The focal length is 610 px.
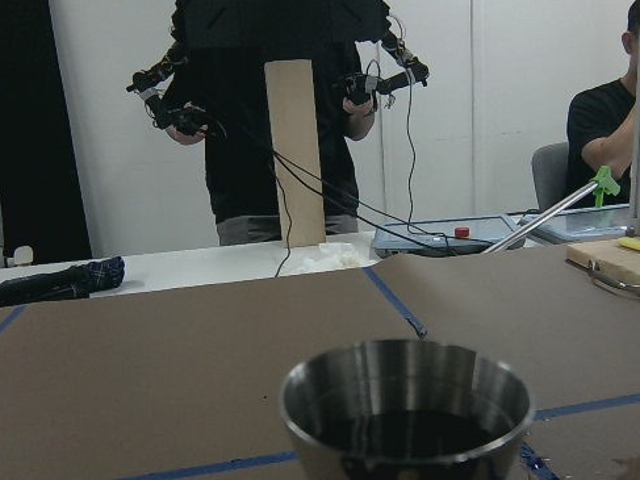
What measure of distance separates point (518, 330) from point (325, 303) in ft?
0.682

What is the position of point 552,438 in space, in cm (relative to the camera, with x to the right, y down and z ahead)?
(14.0, 12.0, 35.6)

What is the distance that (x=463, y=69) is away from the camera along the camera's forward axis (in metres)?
2.670

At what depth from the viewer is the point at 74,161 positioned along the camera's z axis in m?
2.385

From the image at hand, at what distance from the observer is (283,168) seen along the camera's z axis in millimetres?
1320

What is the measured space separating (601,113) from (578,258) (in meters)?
1.331

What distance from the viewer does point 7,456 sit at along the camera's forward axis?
1.287 feet

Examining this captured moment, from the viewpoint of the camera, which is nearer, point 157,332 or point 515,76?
point 157,332

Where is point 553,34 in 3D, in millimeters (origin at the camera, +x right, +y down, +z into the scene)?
(1036, -908, 2703)

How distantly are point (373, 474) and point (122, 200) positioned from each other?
252.8 cm

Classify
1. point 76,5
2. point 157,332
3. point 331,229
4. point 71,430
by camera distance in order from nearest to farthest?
point 71,430 < point 157,332 < point 331,229 < point 76,5

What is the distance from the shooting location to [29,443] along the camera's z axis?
1.334 ft

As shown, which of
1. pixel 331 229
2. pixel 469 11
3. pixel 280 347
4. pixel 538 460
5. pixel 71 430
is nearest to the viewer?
pixel 538 460

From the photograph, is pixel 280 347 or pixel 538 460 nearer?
pixel 538 460

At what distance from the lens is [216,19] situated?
1255mm

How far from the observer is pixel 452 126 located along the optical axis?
8.911ft

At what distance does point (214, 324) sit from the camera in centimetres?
60.8

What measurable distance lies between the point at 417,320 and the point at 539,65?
2.482 meters

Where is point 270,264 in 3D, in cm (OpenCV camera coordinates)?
(-9.9, 5.0, 122.8)

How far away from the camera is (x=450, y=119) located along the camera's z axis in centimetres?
270.5

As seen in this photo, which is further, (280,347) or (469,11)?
(469,11)

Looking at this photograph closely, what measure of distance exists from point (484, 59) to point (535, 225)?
1688mm

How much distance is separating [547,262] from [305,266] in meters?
0.501
